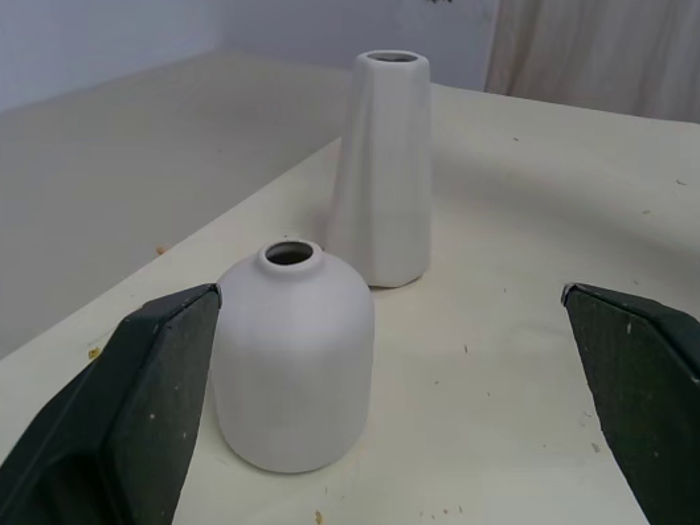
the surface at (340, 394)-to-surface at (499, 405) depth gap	5.3 cm
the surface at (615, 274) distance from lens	37.4 cm
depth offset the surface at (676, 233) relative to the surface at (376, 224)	10.8 cm
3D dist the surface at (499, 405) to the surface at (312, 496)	10.7 cm
